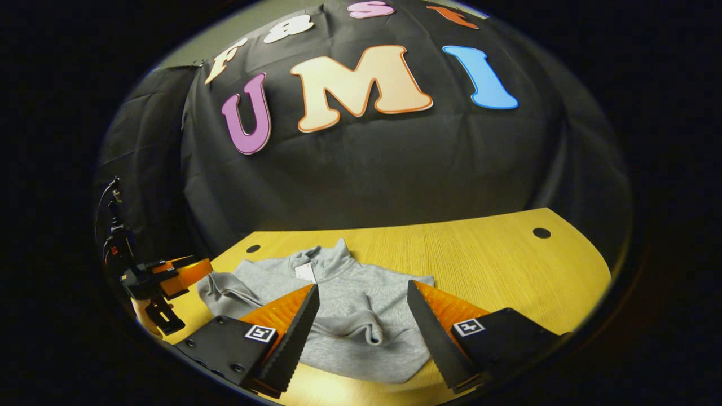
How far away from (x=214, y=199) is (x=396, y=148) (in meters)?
0.83

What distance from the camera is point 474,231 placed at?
1.334ft

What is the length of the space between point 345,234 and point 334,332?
380 millimetres

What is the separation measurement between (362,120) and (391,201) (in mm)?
255

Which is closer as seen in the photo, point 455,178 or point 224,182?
point 455,178

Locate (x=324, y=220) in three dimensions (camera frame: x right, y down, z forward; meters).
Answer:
(-0.123, 0.047, 0.578)

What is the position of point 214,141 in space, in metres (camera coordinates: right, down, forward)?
(-0.605, -0.309, 0.509)

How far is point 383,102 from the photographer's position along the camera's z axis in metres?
0.37

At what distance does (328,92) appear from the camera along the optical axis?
14.99 inches

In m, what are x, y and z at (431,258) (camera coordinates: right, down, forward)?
(0.150, 0.123, 0.355)

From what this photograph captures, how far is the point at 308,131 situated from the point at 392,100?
0.24 metres

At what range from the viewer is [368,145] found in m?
0.43

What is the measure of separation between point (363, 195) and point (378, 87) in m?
0.34

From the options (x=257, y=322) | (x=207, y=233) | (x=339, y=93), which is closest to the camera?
(x=257, y=322)

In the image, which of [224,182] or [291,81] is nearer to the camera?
[291,81]

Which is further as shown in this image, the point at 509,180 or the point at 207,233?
the point at 207,233

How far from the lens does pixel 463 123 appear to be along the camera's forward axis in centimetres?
35.7

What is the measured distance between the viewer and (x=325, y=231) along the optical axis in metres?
0.59

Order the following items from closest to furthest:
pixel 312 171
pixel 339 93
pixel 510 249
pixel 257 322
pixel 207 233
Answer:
1. pixel 257 322
2. pixel 510 249
3. pixel 339 93
4. pixel 312 171
5. pixel 207 233

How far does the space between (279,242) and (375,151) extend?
455mm

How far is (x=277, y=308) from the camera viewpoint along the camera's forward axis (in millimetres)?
95

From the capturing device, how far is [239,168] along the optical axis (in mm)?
553

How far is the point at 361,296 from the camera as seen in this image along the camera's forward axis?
0.896ft
